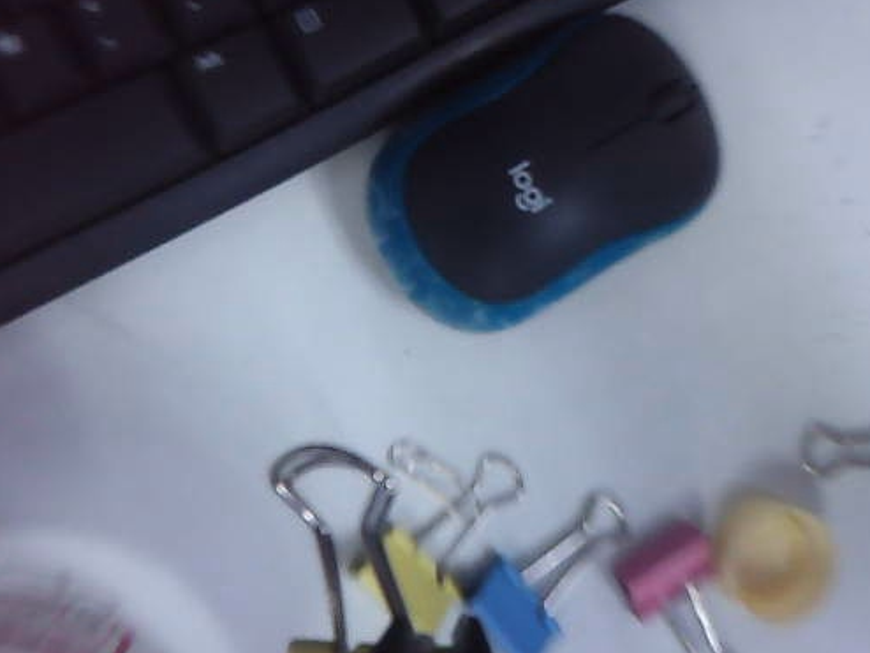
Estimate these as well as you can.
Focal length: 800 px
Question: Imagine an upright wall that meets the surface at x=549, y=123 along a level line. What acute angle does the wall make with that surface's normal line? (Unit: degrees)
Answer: 18

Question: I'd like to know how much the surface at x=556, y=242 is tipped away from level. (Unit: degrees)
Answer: 23

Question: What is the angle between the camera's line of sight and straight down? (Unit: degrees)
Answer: 9

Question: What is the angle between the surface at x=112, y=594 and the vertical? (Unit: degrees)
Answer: 89

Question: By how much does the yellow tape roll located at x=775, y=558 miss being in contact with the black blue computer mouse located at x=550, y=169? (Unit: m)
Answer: 0.081

